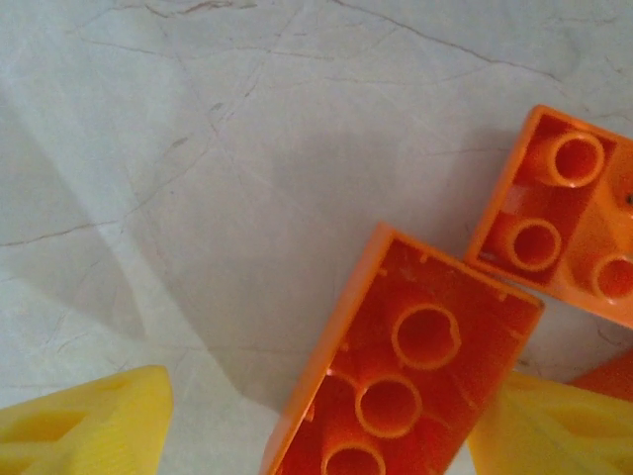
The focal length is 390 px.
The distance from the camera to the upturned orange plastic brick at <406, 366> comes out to 7.6cm.
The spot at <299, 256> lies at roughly 9.4cm from the camera.
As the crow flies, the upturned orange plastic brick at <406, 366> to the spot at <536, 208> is 4.0cm.
